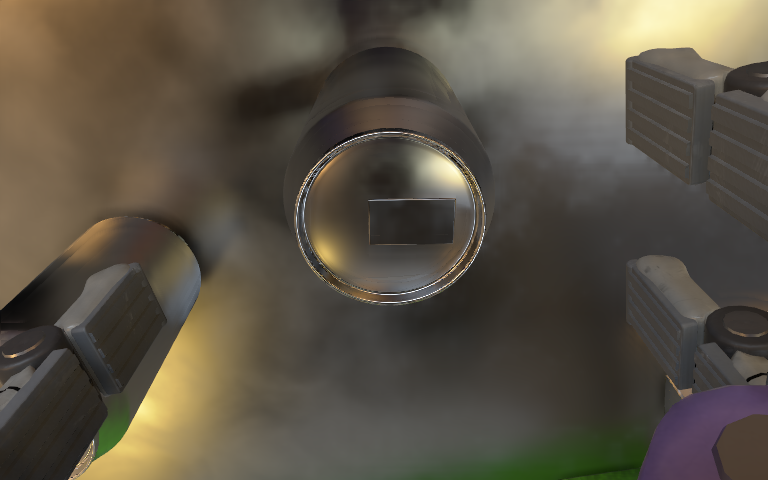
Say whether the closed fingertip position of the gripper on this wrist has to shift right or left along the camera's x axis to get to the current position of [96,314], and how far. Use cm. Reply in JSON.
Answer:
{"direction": "left", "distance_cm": 6.6}

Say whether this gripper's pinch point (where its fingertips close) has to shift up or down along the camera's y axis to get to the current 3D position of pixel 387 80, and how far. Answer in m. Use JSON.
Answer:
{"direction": "up", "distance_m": 0.051}

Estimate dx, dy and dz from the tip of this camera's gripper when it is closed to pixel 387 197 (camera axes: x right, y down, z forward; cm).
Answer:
(0.2, -1.4, 0.3)

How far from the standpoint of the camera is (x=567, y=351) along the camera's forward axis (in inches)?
12.69

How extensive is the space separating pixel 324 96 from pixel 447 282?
77 mm

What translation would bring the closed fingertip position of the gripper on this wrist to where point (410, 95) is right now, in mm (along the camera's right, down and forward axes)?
(8, -43, 5)

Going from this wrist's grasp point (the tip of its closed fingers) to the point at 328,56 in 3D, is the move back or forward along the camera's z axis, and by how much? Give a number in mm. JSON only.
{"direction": "forward", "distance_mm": 98}

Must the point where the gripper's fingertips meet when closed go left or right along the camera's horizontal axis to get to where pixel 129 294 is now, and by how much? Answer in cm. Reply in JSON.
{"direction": "left", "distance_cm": 6.4}

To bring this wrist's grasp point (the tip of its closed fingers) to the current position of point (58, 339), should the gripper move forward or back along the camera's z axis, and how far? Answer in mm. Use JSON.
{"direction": "back", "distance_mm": 28}

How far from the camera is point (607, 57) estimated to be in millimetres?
246

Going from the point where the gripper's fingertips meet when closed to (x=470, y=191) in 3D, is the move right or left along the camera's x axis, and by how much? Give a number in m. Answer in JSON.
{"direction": "right", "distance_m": 0.025}

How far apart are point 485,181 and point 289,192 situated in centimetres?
5.6

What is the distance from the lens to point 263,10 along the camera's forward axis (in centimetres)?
23.6

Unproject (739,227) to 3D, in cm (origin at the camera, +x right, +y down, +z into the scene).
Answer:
(18.6, -0.7, 28.6)

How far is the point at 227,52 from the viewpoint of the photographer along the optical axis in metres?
0.244

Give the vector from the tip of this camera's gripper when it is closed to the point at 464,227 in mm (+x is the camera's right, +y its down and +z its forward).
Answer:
(24, -6, 7)

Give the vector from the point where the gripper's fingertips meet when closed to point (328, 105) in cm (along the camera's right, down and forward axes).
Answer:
(-1.6, -4.2, 1.6)

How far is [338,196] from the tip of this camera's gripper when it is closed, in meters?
0.018

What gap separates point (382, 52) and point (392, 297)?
4.18 inches

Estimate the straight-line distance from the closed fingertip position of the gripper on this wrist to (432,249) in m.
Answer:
0.018
